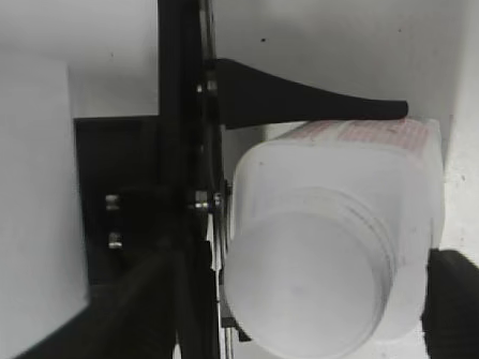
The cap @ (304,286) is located 0.4 in from the end effector's fingertips.
